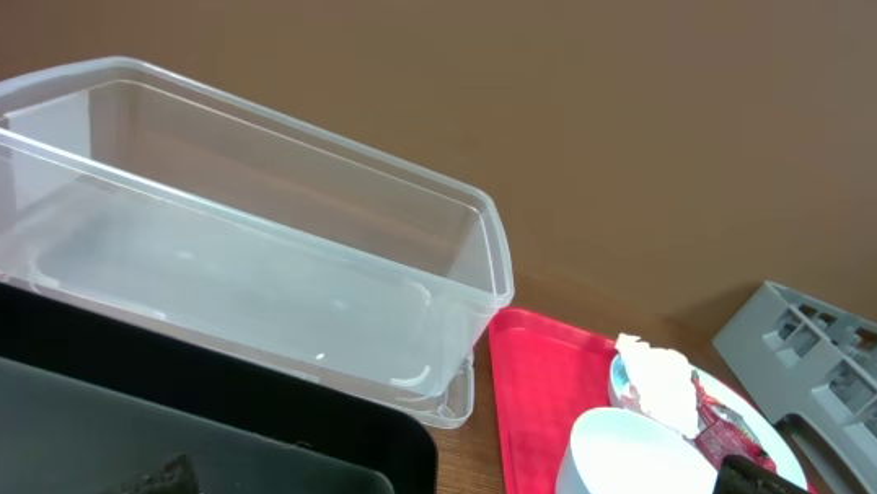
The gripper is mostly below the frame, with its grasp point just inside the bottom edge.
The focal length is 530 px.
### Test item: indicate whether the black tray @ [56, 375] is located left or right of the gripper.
Left

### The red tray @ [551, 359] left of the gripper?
No

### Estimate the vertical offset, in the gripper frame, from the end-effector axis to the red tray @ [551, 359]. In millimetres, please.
Down 191 mm

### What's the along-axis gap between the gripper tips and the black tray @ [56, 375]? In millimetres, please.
Around 153 mm

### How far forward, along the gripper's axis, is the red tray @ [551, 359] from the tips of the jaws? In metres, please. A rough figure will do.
Around 0.33 m

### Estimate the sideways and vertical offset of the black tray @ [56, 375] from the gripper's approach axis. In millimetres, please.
Left 209 mm; down 84 mm

